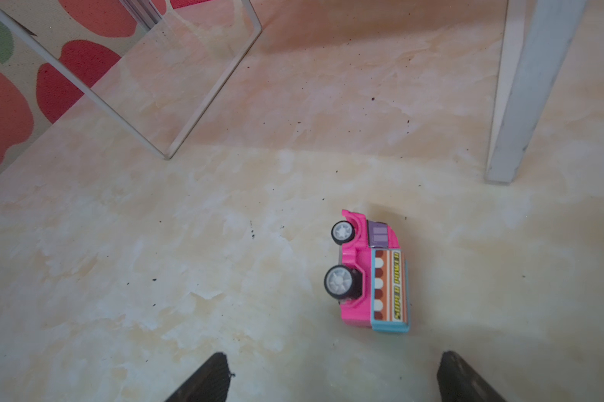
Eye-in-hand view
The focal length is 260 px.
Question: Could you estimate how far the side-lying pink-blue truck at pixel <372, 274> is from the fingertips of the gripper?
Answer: Roughly 3.7cm.

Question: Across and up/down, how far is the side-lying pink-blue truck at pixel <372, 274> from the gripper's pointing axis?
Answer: 1.7cm right, 2.1cm up.

